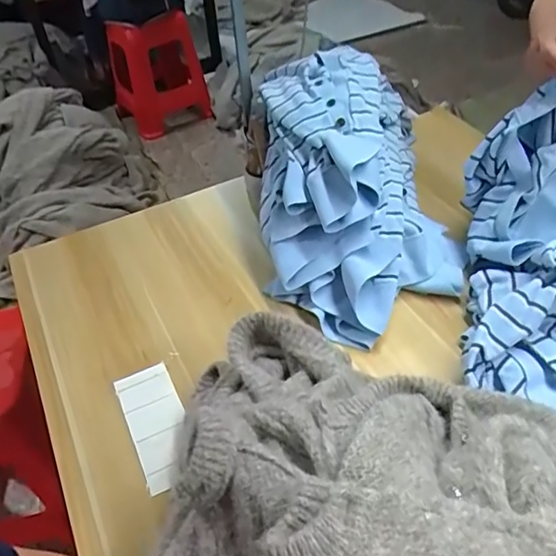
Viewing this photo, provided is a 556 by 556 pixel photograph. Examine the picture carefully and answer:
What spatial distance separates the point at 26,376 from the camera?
1075 mm

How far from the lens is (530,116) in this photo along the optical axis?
0.783 meters

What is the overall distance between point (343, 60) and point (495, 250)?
15.93 inches

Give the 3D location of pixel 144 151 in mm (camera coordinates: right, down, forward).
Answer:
(-625, -592, 2537)

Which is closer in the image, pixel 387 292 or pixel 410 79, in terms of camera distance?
pixel 387 292

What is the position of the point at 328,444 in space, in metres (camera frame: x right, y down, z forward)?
(0.045, 0.149, 0.484)

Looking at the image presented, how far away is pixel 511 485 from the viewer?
1.537ft

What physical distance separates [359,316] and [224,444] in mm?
350

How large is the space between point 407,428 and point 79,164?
1.889 meters

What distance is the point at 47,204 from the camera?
1.875 m

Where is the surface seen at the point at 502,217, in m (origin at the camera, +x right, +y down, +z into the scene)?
(0.344, -0.092, 0.832)

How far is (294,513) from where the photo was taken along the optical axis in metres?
0.420

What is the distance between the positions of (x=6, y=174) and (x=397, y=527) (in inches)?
78.07

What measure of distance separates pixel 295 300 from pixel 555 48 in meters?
0.499

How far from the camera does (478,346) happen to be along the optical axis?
2.272 feet

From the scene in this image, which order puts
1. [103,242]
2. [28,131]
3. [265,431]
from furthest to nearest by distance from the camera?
[28,131] → [103,242] → [265,431]

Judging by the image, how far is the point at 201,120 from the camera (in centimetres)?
258.2

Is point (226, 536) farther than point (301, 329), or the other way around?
point (301, 329)

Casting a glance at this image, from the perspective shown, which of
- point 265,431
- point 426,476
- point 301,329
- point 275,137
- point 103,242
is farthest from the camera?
point 103,242

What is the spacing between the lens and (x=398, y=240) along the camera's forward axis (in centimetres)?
83.1

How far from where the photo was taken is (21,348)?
3.538ft

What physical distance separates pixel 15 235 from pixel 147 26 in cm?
123.3

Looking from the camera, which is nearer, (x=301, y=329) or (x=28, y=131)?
(x=301, y=329)
